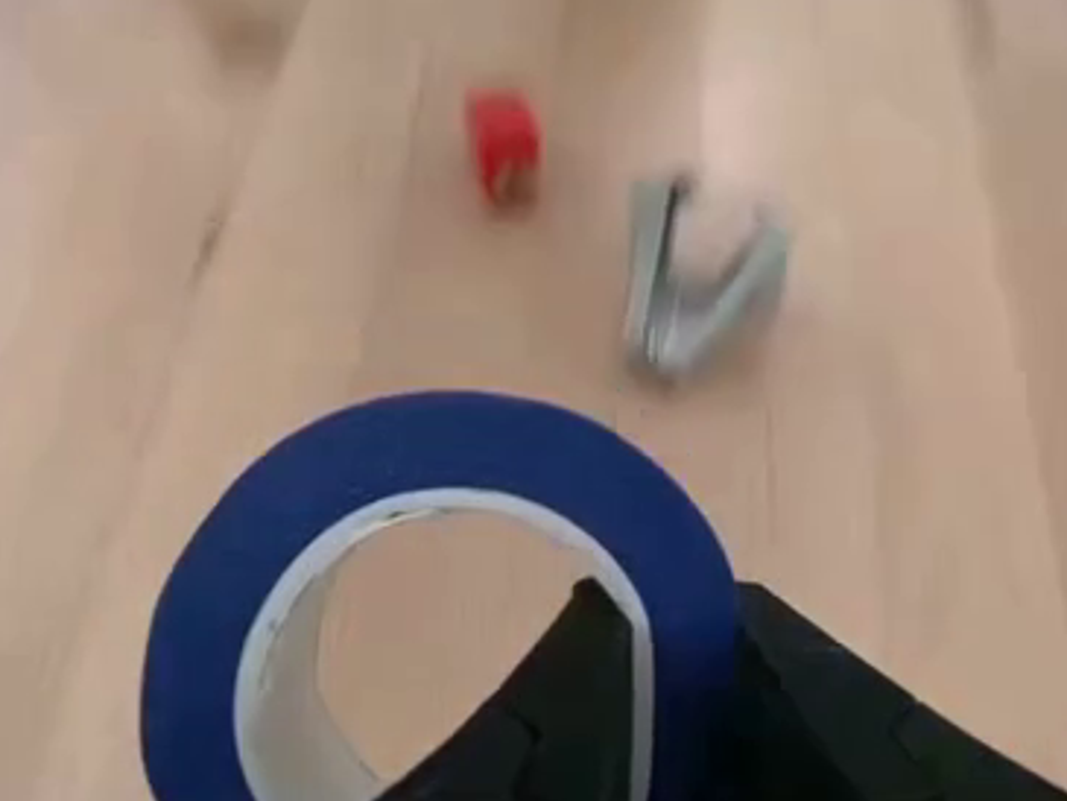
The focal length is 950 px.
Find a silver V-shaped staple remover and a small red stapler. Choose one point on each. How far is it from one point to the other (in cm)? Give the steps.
Silver V-shaped staple remover: pixel (676, 334), depth ≈ 26.2 cm
Small red stapler: pixel (501, 141), depth ≈ 27.5 cm
Offset across the image ≈ 7.6 cm
Depth offset = 27.5 - 26.2 = 1.3 cm
Distance = sqrt(offset across the image^2 + depth offset^2) = sqrt(7.6^2 + 1.3^2) = 7.7 cm
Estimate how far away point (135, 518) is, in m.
0.231
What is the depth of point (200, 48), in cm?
31.7
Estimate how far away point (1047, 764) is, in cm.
21.4
